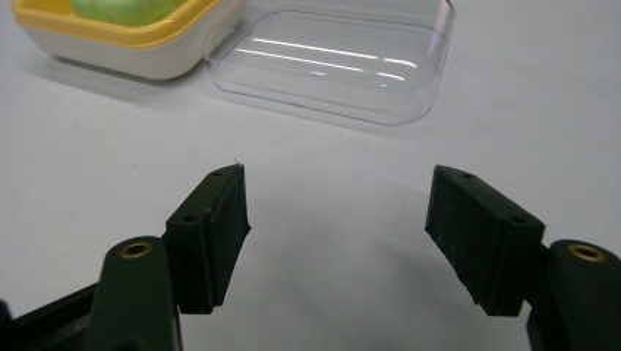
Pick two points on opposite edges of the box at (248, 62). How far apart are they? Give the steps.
True size ≈ 22.2 cm
Edges: (81, 62), (443, 62)
Apparent size = 443 − 81 = 362 px
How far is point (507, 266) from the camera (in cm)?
6.7
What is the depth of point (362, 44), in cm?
19.6
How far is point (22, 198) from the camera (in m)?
0.15
